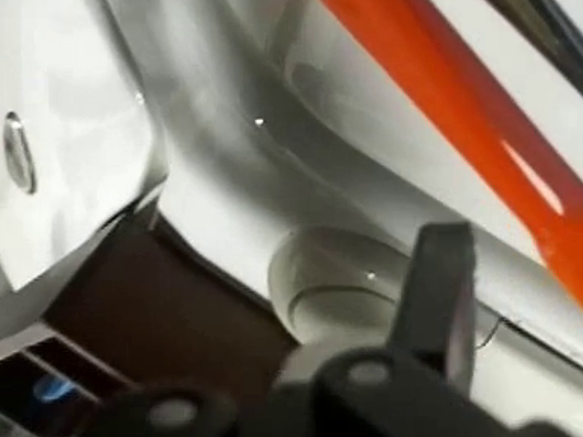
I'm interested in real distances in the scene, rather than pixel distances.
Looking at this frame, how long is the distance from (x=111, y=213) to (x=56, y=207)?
122 millimetres

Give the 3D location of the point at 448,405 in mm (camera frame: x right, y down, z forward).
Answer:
(15, 18, 110)

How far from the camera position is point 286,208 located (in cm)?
37.8

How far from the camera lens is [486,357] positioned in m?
0.363

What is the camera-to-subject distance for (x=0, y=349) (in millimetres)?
559

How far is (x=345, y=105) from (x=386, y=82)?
0.084 ft

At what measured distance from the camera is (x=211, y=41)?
340mm

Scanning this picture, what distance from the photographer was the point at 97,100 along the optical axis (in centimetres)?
47.8

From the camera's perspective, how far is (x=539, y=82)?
24.7 centimetres

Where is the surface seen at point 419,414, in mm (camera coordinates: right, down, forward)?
(12, 19, 109)

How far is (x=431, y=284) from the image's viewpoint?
13.5 centimetres

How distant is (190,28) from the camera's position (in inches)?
13.61

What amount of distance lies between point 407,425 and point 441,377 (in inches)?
0.40

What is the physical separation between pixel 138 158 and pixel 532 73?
9.59 inches

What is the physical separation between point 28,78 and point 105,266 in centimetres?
14.6

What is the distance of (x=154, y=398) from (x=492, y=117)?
16.4 cm

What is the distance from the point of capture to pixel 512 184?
10.78 inches

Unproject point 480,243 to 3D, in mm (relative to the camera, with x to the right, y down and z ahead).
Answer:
(55, 8, 327)
